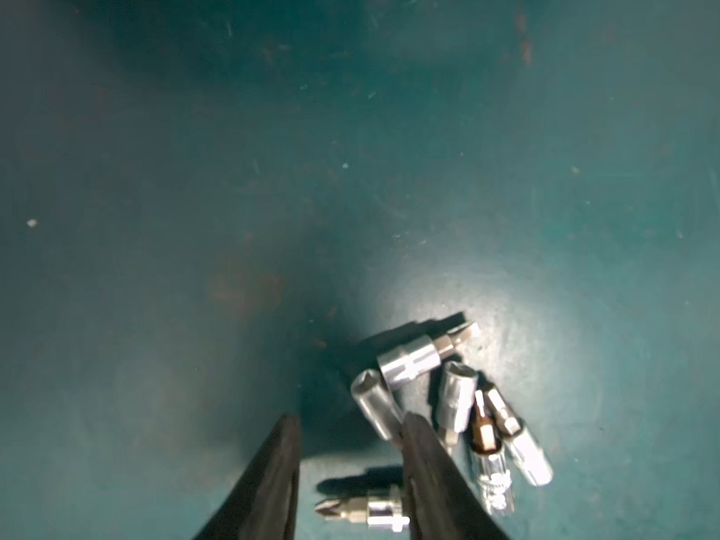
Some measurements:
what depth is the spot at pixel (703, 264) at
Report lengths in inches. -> 4.0
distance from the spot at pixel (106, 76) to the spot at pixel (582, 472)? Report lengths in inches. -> 7.6
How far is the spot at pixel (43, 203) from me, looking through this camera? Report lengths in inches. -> 3.3
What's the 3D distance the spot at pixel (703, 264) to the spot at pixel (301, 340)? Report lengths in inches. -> 5.3
